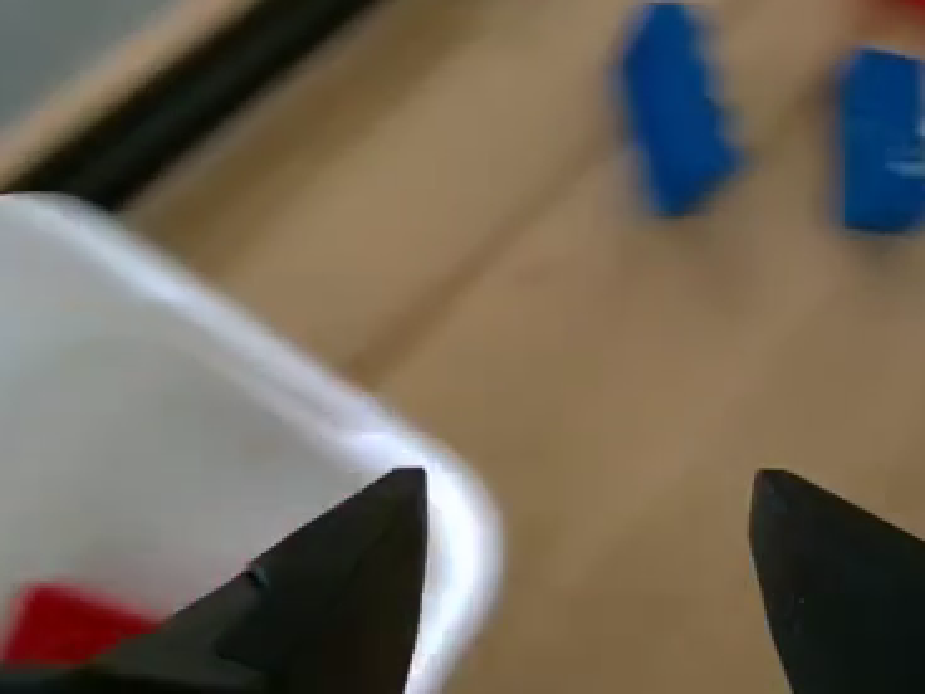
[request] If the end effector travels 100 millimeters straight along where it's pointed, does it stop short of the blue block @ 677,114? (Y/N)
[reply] Y
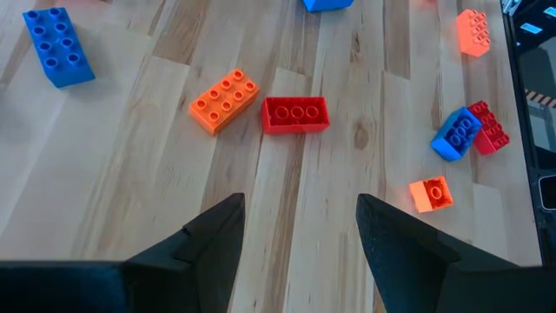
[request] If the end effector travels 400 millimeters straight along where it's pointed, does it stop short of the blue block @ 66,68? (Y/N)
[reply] N
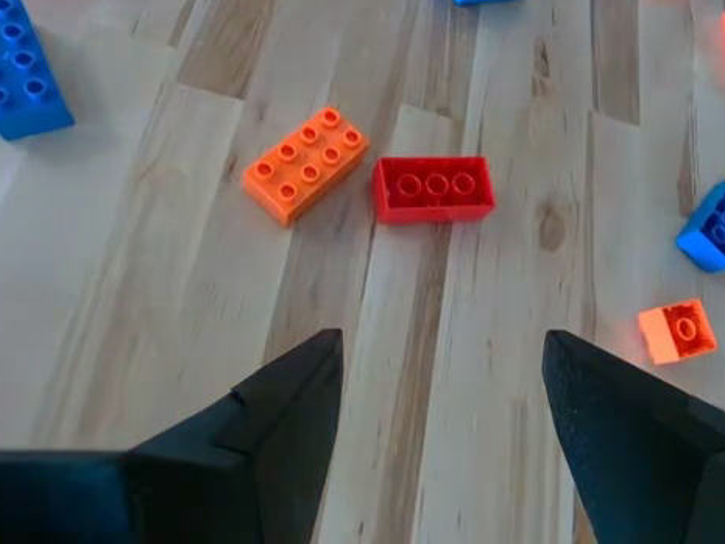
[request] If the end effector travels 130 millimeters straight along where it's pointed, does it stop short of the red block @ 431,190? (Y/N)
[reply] Y
